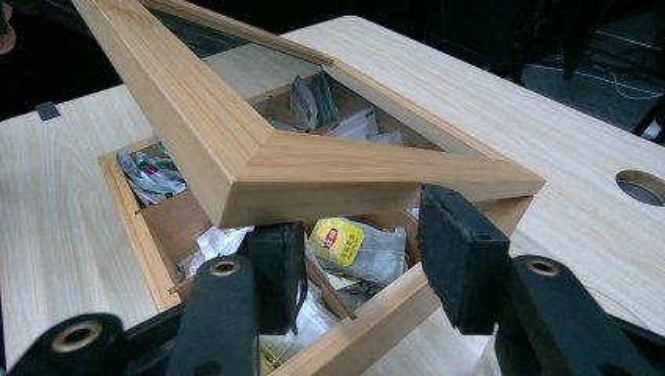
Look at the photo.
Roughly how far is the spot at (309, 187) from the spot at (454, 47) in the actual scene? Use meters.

1.873

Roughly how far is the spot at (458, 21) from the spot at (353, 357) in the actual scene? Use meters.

1.774

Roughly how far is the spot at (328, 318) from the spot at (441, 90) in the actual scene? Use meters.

0.377

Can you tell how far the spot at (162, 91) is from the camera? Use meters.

0.093

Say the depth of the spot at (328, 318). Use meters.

0.185

